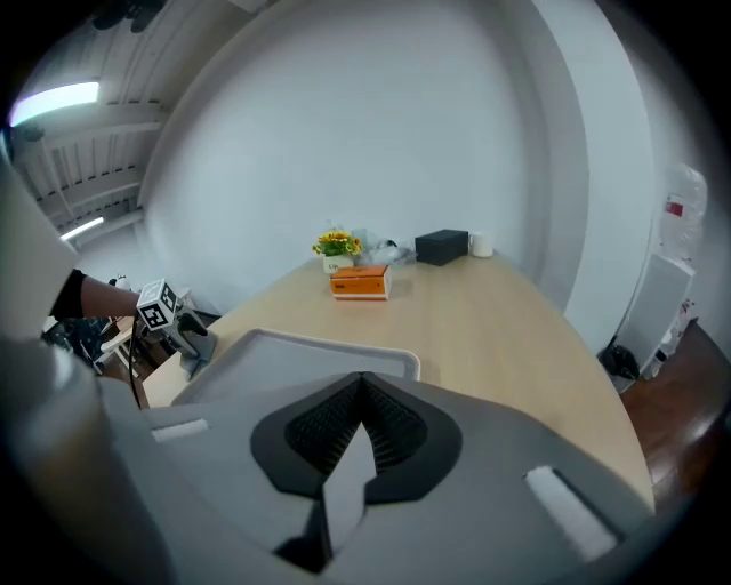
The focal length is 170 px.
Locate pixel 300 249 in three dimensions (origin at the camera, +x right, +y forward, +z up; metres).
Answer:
(-0.406, 1.019, 0.252)

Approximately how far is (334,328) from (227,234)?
54.78 inches

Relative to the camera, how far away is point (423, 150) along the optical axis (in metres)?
0.620

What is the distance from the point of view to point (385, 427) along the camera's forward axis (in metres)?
0.081

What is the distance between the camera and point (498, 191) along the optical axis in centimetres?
60.2

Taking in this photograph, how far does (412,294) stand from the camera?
0.461m

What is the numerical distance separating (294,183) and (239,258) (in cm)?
80.9

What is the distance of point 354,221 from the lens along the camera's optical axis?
2.818 ft

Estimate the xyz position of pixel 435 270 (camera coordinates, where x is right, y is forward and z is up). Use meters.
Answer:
(0.244, 0.581, 0.070)

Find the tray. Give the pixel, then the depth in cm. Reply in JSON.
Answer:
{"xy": [275, 354], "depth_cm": 30.5}

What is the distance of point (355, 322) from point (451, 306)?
0.225m

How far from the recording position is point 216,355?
332 mm

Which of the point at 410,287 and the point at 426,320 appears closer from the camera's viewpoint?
the point at 426,320

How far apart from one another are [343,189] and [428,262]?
0.562 metres

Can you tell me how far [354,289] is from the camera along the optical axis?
1.518 ft

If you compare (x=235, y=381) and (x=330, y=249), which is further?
(x=330, y=249)

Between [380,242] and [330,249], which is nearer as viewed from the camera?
[330,249]

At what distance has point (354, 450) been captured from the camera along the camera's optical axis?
0.145 m
